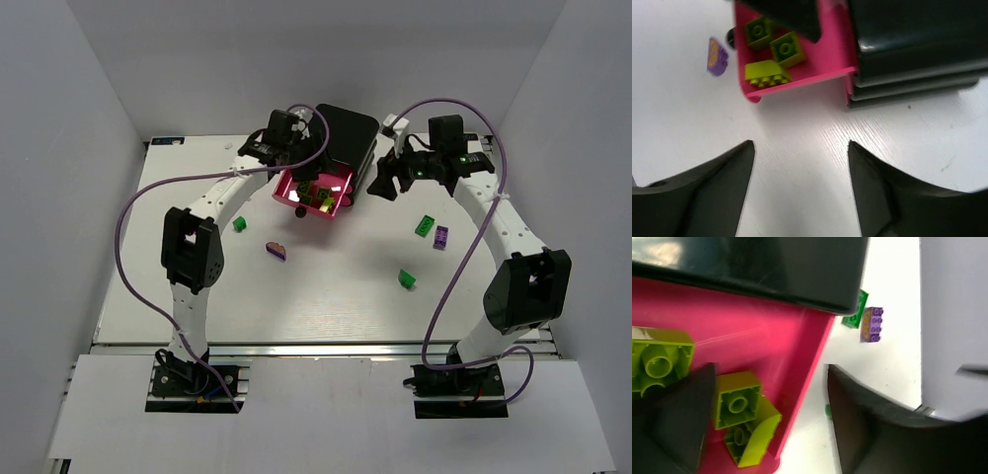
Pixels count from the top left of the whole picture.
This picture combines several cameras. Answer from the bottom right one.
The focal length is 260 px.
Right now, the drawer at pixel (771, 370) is 6 cm from the gripper tips.
